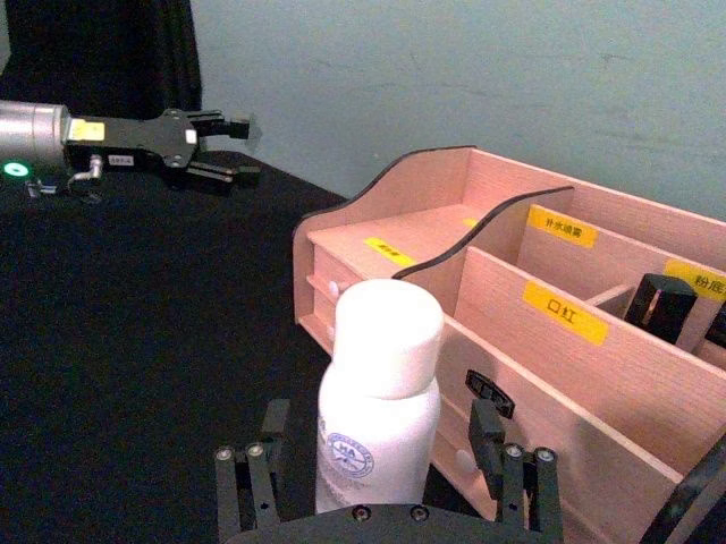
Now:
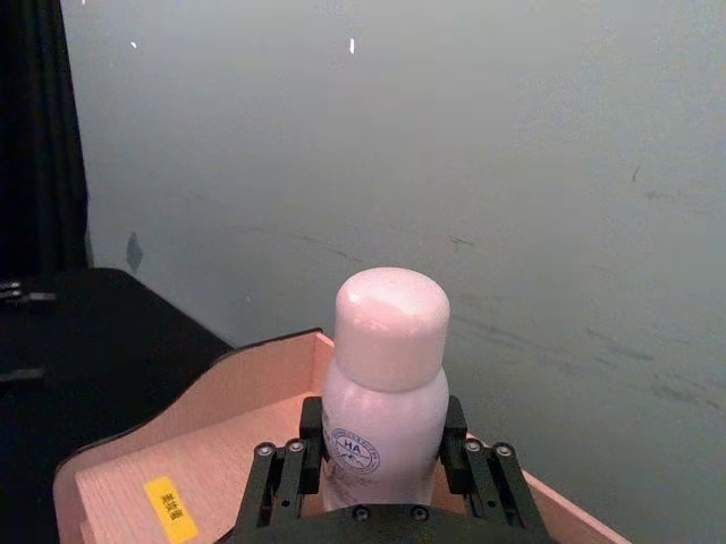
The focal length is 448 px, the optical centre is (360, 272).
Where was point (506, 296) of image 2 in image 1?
[656, 102]
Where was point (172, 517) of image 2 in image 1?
[392, 255]
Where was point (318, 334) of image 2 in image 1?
[473, 149]
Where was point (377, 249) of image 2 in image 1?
[520, 81]
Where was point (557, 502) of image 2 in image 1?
[720, 226]
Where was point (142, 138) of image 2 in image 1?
[264, 14]
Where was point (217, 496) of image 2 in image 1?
[419, 248]
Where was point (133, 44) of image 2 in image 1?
out of view
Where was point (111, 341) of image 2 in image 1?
[255, 197]
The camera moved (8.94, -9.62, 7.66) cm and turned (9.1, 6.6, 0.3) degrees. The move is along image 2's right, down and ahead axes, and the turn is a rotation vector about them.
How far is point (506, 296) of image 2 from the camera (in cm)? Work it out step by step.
Match in image 1: (656, 102)
Lens distortion: small
With the camera's turn undone = (656, 102) rotated by (-9.1, -6.6, -0.3) degrees = (575, 186)
Parallax in y = 186 - 296 = -110 px
Pixels from centre = 186 - 272 = -86 px
Depth = (focal length * move down - pixels from centre * move ahead) / parallax = (448 * (-9.62) - (-86) * 7.66) / (-110) = (-4309.76 - (-658.76)) / (-110) = -3651 / (-110) = 33.2 cm
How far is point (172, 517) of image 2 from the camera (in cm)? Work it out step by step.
Match in image 1: (392, 255)
Lens distortion: small
With the camera's turn undone = (392, 255) rotated by (-9.1, -6.6, -0.3) degrees = (340, 326)
Parallax in y = 326 - 517 = -191 px
Pixels from centre = 326 - 272 = 54 px
Depth = (focal length * move down - pixels from centre * move ahead) / parallax = (448 * (-9.62) - 54 * 7.66) / (-191) = (-4309.76 - 413.64) / (-191) = -4723.4 / (-191) = 24.7 cm
